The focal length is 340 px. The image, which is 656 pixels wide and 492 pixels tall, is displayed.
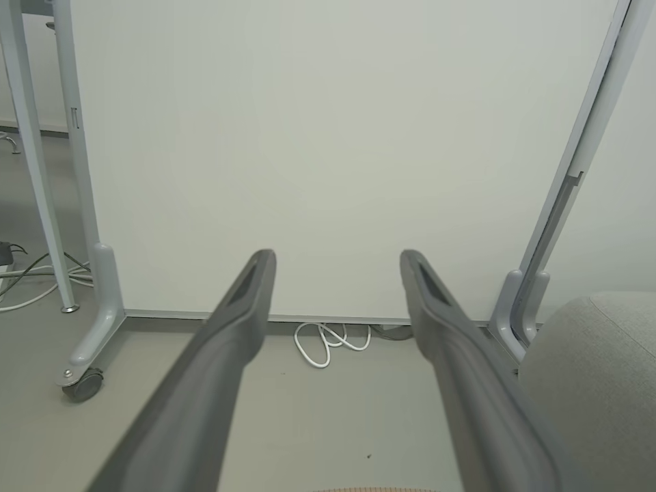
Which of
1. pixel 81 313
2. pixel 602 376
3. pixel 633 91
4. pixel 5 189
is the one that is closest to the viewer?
pixel 602 376

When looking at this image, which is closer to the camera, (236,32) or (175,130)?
(236,32)

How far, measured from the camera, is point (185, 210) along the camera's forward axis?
27.13 inches

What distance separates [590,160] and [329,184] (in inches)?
22.74

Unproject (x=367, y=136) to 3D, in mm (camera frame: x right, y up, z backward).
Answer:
(79, 215, -641)

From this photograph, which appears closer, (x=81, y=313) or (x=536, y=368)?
(x=536, y=368)

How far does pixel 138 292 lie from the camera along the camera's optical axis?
2.526 feet

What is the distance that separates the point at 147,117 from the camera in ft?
2.00

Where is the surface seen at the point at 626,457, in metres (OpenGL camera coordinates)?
(0.387, -0.277, -0.396)

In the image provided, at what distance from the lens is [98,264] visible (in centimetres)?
71.8

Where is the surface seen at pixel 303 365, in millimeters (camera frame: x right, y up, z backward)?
(-54, -278, -784)

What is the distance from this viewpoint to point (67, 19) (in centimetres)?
53.2

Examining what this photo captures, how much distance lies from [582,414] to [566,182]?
0.49 metres

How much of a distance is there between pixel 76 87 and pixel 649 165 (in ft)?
3.89

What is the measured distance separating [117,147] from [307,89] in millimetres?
368

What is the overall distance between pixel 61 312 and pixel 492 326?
3.644 ft

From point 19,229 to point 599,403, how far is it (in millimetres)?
1730

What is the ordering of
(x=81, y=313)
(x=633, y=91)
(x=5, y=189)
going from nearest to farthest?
(x=633, y=91) → (x=81, y=313) → (x=5, y=189)

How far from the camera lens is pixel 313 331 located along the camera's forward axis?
89.3 centimetres

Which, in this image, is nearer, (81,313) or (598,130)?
(598,130)

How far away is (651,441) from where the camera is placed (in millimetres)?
369

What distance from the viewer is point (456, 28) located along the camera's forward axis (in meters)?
0.56

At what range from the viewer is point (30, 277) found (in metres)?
0.99
